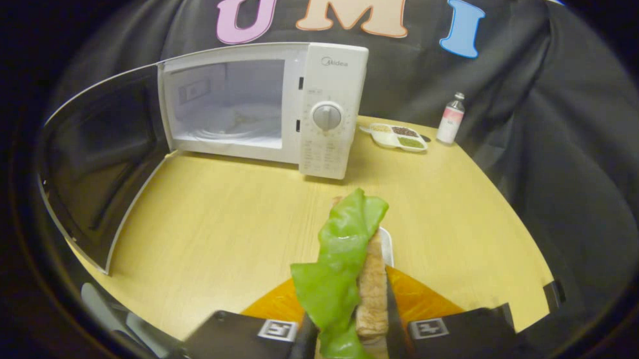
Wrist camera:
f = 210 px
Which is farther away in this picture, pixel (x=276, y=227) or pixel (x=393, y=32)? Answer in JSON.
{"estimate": "pixel (x=393, y=32)"}
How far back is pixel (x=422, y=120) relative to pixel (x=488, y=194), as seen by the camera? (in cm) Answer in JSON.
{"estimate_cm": 30.8}
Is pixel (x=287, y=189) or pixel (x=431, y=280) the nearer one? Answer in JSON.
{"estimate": "pixel (x=431, y=280)"}
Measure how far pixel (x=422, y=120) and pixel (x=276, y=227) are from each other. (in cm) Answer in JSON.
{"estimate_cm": 67.4}
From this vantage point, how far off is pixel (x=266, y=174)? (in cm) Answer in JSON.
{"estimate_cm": 38.3}
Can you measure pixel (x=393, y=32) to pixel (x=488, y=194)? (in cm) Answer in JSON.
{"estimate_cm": 61.8}
